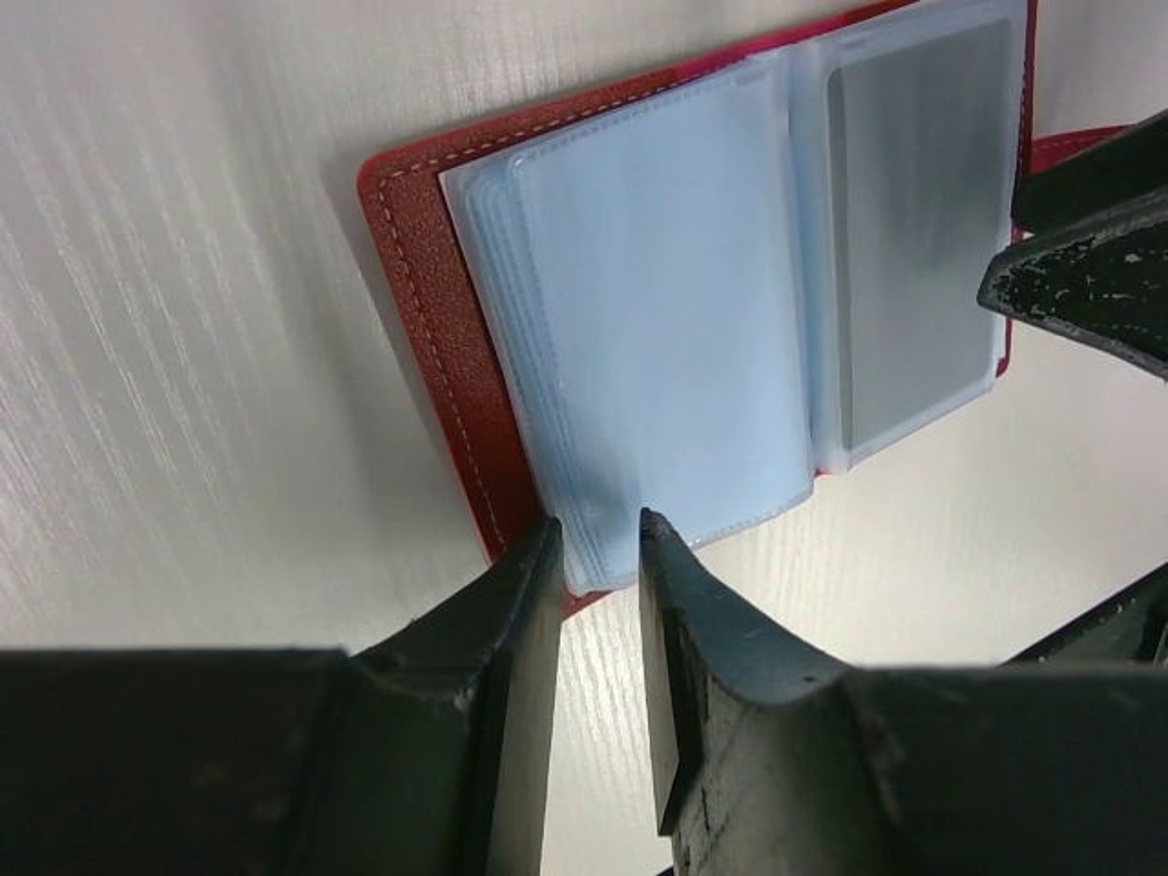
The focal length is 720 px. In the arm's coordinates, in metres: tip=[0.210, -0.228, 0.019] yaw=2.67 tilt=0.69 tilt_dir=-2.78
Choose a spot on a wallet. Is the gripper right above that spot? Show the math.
Wallet: pixel (683, 283)
Where the gripper would land: (593, 526)
Gap right in the image ≈ 0.018 m
Gap up in the image ≈ 0.050 m
Image right, in the arm's axes = (cos(yaw), sin(yaw)) = (cos(2.67), sin(2.67)) = (-0.891, 0.454)
Image up, in the arm's axes = (-sin(yaw), cos(yaw)) = (-0.454, -0.891)
Move = gap right × image right + gap up × image up = 0.018 × (-0.891, 0.454) + 0.050 × (-0.454, -0.891) = (-0.039, -0.036) m
Target = tip + move = (0.210, -0.228) + (-0.039, -0.036) = (0.171, -0.264) m
Length of the move = √((-0.039)² + (-0.036)²) = 0.053 m
Lined up (within 0.02 m)? 0.053 ≥ 0.02, so no
